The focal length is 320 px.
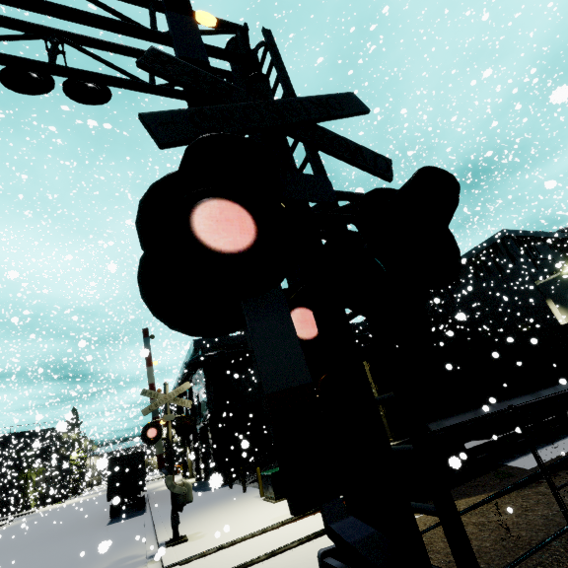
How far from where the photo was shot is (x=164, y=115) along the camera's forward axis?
5.90 feet

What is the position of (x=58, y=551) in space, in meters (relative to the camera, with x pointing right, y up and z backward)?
(-10.79, -12.75, -14.96)

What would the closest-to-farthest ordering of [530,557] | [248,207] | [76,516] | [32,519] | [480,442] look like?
1. [248,207]
2. [530,557]
3. [480,442]
4. [76,516]
5. [32,519]

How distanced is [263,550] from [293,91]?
1010cm

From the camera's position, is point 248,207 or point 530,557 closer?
point 248,207

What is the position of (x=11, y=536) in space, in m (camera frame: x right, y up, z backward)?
(-21.68, -20.01, -24.70)

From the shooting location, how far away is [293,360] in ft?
5.05

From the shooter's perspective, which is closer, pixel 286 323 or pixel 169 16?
pixel 286 323

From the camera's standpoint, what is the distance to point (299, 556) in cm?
703

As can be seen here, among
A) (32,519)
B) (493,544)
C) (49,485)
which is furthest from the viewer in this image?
(49,485)

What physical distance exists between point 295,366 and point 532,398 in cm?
1491

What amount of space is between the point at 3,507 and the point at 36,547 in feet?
158

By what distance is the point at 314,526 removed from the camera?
350 inches

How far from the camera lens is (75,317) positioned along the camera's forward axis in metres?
10.7

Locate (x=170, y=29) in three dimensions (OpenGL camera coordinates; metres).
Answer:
(-0.95, 2.11, -2.53)

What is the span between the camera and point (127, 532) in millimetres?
15715

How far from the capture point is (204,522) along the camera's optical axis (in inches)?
493

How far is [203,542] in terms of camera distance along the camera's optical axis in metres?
9.77

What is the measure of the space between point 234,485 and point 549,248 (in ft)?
133

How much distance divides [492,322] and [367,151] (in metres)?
39.6

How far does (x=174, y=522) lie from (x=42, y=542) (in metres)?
15.2

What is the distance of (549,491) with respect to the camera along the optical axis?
7324 mm

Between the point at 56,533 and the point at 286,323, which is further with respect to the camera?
the point at 56,533
